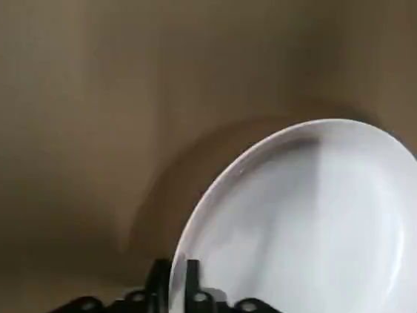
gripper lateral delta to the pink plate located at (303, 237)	7.8 centimetres right.
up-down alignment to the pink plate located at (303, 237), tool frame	1.1 centimetres up.
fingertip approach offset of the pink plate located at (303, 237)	3.1 centimetres.
